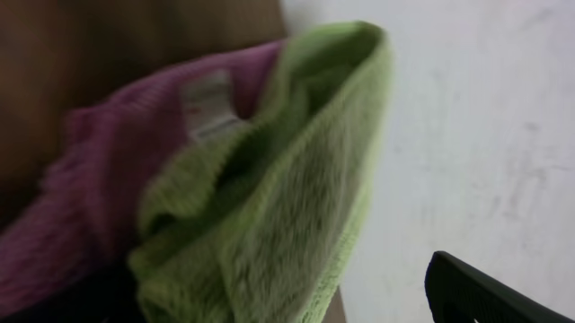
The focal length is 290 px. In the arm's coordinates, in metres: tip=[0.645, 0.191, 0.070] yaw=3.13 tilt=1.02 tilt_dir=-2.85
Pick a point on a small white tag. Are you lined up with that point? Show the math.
Small white tag: pixel (208, 95)
Where the gripper would land if it went straight down: (162, 219)
Error right in the picture ≈ -0.004 m
Error up in the picture ≈ 0.054 m
Picture right, in the arm's axes = (cos(yaw), sin(yaw)) = (cos(3.13), sin(3.13)) = (-1.000, 0.012)
Picture up, in the arm's axes = (-sin(yaw), cos(yaw)) = (-0.012, -1.000)
Move = error right × picture right + error up × picture up = -0.004 × (-1.000, 0.012) + 0.054 × (-0.012, -1.000) = (0.003, -0.054) m
Goal = tip + move = (0.645, 0.191) + (0.003, -0.054) = (0.648, 0.137) m
Length of the move = √(0.003² + (-0.054)²) = 0.054 m
Lined up (within 0.02 m)? 0.054 ≥ 0.02, so no
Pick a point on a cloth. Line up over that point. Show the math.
Cloth: pixel (70, 234)
Where the gripper would land if it went straight down: (162, 219)
Error right in the picture ≈ -0.043 m
Error up in the picture ≈ 0.016 m (measured parallel to the ground, though from here the point appears below the landing spot)
Picture right, in the arm's axes = (cos(yaw), sin(yaw)) = (cos(3.13), sin(3.13)) = (-1.000, 0.012)
Picture up, in the arm's axes = (-sin(yaw), cos(yaw)) = (-0.012, -1.000)
Move = error right × picture right + error up × picture up = -0.043 × (-1.000, 0.012) + 0.016 × (-0.012, -1.000) = (0.043, -0.017) m
Goal = tip + move = (0.645, 0.191) + (0.043, -0.017) = (0.688, 0.174) m
Length of the move = √(0.043² + (-0.017)²) = 0.046 m
Lined up before the move (within 0.02 m)? 0.046 ≥ 0.02, so no
